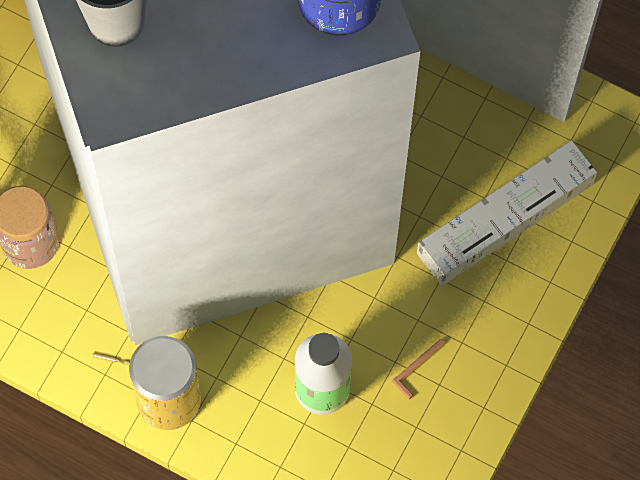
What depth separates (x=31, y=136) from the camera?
2450 mm

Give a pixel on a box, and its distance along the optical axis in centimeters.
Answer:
(506, 213), 238.6 centimeters

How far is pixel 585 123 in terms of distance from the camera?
2.462 m

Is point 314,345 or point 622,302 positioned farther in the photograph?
point 622,302

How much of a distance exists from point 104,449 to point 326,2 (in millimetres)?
1396

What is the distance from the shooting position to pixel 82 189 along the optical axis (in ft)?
7.847

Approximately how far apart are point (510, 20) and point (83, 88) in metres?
0.587

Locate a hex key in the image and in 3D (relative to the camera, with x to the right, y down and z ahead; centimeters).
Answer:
(413, 367), at (9.7, 13.2, 236.2)

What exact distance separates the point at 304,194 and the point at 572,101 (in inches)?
16.99

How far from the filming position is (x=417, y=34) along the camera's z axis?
2458 millimetres

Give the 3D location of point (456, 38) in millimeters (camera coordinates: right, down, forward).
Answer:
(144, -213, 2415)

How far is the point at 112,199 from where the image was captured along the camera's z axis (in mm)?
1973

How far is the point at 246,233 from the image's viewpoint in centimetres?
216.7

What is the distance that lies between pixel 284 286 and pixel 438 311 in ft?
0.545

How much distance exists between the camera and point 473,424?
92.49 inches

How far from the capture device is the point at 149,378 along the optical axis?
2235 millimetres

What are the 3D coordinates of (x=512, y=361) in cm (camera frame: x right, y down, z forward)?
(20.0, 12.6, 237.2)

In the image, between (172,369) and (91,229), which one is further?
(91,229)

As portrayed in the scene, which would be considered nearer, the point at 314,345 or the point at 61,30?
the point at 61,30
